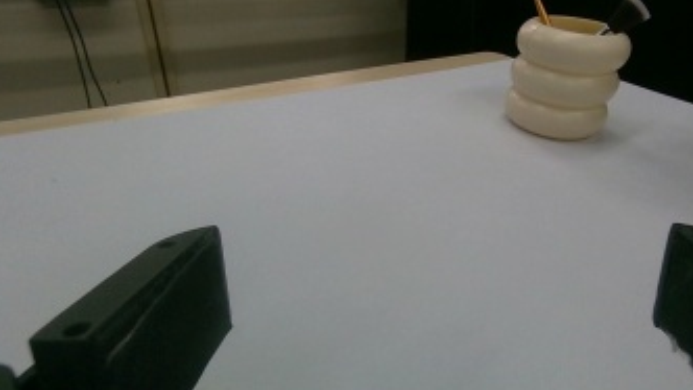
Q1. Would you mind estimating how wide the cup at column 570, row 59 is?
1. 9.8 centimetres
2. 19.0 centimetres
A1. 1

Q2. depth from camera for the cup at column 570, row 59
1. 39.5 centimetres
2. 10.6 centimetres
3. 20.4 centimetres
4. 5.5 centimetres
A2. 1

